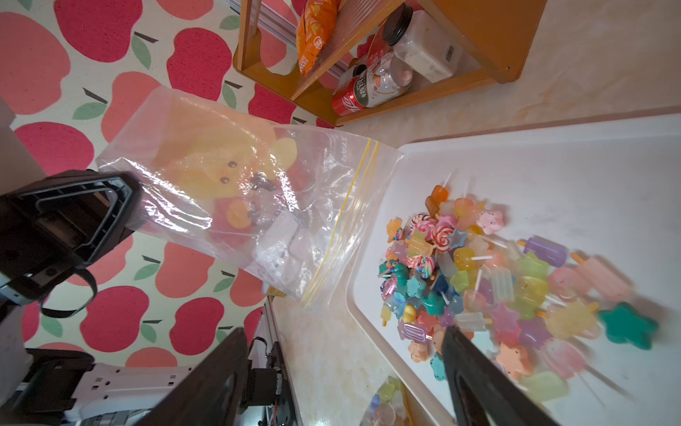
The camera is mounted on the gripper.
Gripper needs to go left or right to reach the white tray seen at x=587, y=182? Tell me briefly.
Answer:
The white tray seen at x=587, y=182? right.
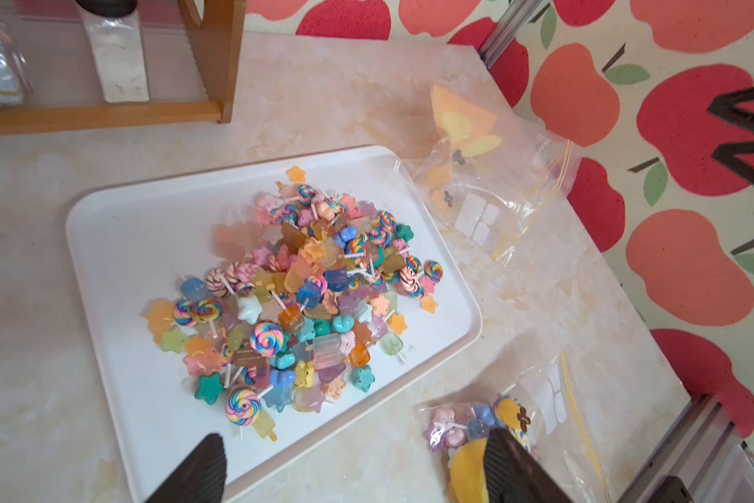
Gripper needs to go left or right to reach the ziploc bag seen at x=527, y=402? Tell me briefly.
Answer:
The ziploc bag seen at x=527, y=402? right.
